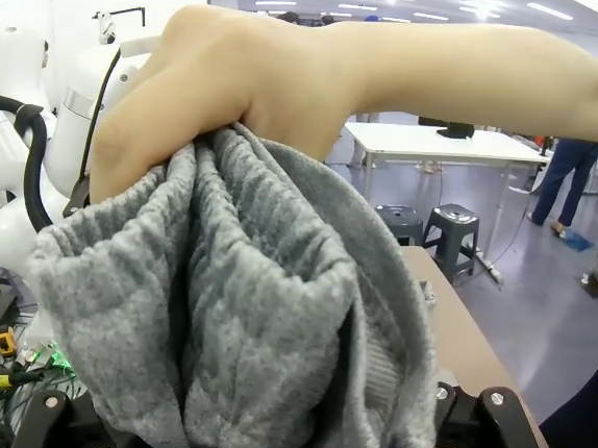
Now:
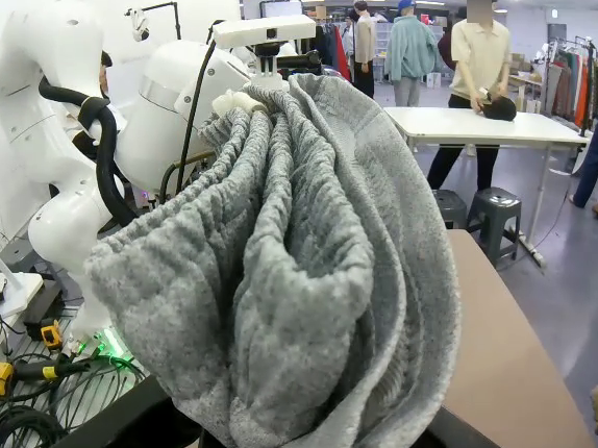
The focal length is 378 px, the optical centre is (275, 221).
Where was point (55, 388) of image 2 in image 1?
[9, 397]
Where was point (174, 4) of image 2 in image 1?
[142, 9]
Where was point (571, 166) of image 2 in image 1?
[530, 184]
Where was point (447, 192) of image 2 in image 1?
[404, 208]
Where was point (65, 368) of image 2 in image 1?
[19, 377]
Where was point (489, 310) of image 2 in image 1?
[445, 327]
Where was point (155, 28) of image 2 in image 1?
[121, 33]
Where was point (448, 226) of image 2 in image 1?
[403, 241]
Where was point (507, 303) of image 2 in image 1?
[464, 320]
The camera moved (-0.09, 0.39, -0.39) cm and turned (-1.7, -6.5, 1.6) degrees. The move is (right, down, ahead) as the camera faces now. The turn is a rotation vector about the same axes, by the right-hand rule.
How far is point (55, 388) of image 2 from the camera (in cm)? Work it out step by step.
Match in image 1: (9, 397)
Lens distortion: too large to triangulate
Depth ≈ 66.4 cm
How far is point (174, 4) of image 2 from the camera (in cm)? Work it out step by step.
Match in image 1: (142, 9)
Lens distortion: too large to triangulate
Depth ≈ 213.5 cm
